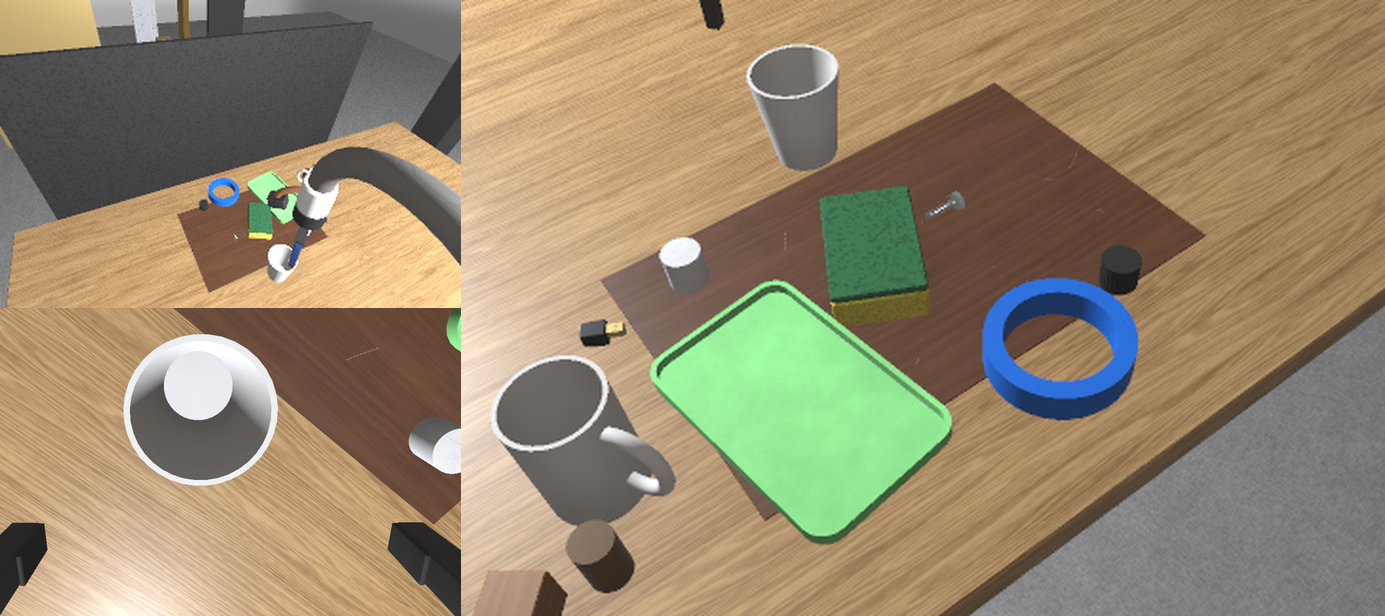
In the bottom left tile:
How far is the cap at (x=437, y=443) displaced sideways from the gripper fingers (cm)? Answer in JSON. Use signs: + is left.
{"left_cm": -14.5}
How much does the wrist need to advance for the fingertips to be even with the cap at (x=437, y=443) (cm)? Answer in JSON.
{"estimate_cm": 12.7}
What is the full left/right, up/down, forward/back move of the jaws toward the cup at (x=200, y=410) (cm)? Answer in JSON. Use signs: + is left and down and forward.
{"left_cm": 0.0, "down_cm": -0.9, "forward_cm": 15.5}
